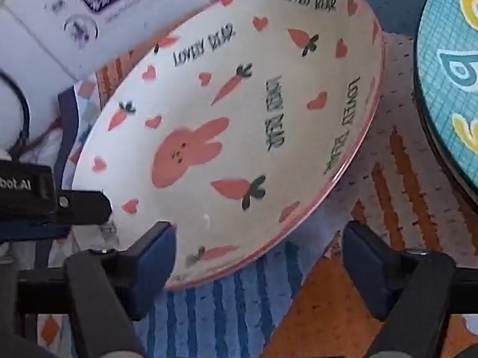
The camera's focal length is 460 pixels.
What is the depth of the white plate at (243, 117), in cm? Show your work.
True size ≈ 18.0 cm
Edges: (119, 242), (362, 0)
Size in the image = √((362 - 119)² + (242 - 0)²) = 343 px
Distance = focal length × true size / size in the image = 460 × 18.0 / 343 = 24.1 cm
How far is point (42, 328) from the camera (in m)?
0.24
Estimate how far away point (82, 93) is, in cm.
38.2
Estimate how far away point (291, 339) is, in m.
0.17
